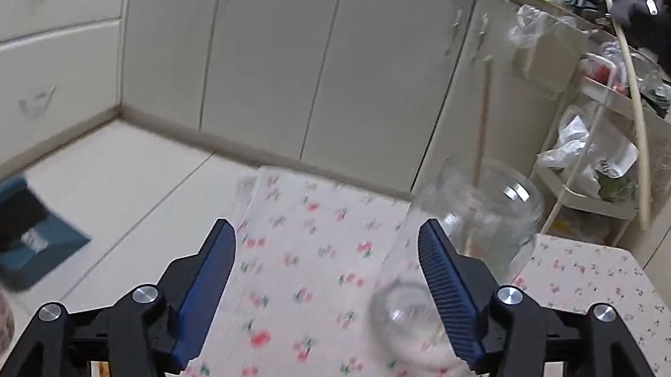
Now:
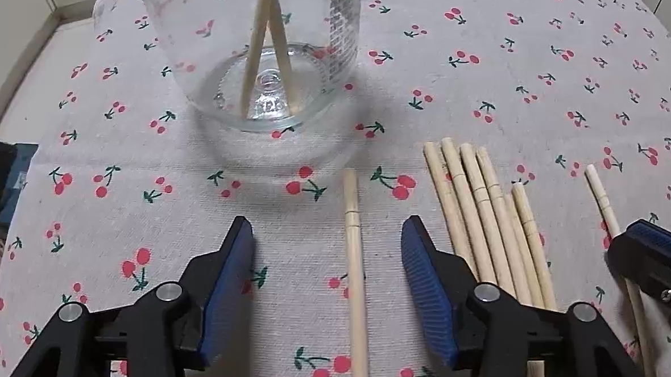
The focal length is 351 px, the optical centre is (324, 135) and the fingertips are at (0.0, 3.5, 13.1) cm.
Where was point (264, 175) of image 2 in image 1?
[420, 369]
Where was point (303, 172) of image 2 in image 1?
[442, 371]
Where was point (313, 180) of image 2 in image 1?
[447, 376]
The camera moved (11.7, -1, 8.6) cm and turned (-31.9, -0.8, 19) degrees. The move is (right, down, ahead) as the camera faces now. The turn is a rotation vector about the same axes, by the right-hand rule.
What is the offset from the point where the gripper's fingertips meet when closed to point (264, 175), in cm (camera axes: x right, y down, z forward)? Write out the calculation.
Match in image 1: (420, 369)
Lens distortion: too large to triangulate
Estimated depth ≈ 14.1 cm
Right of the camera = (x − centre x) × depth ÷ focal length = (264 − 324) × 14.1 ÷ 351 = -2.4 cm
Down from the camera = (y − centre y) × depth ÷ focal length = (175 − 135) × 14.1 ÷ 351 = 1.6 cm
From the fingertips = (right, down, depth) − fingertips = (-2.4, 1.6, 14.1) − (0.0, 3.5, 13.1) = (-2.4, -1.9, 1.0) cm
Between the fingers? no
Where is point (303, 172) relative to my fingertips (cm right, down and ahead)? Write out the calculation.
Match in image 1: (442, 371)
Lens distortion: too large to triangulate
Estimated depth ≈ 14.2 cm
Right of the camera = (x − centre x) × depth ÷ focal length = (303 − 324) × 14.2 ÷ 351 = -0.8 cm
Down from the camera = (y − centre y) × depth ÷ focal length = (172 − 135) × 14.2 ÷ 351 = 1.5 cm
From the fingertips = (right, down, depth) − fingertips = (-0.8, 1.5, 14.2) − (0.0, 3.5, 13.1) = (-0.8, -2.0, 1.1) cm
Between the fingers? no
